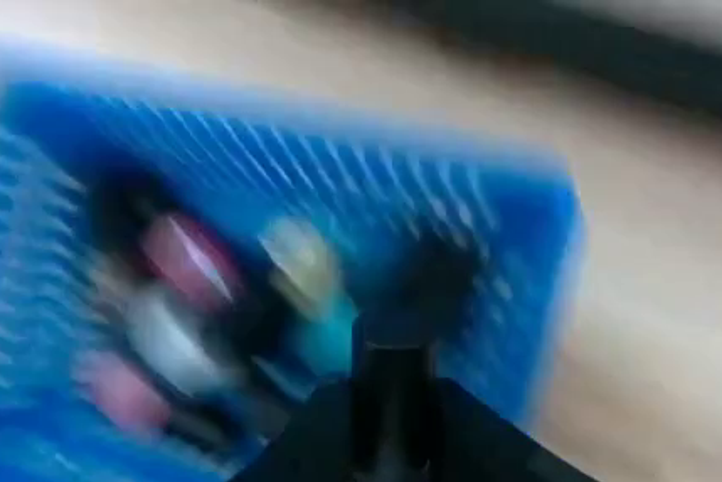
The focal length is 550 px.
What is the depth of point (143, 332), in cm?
17.5
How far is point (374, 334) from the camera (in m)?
0.095
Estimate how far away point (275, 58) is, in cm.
19.2
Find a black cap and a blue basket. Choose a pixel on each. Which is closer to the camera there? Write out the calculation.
Black cap: pixel (392, 385), depth ≈ 9.2 cm
Blue basket: pixel (261, 157), depth ≈ 15.9 cm
Compare the depths: 9.2 < 15.9
Closer to the camera: black cap
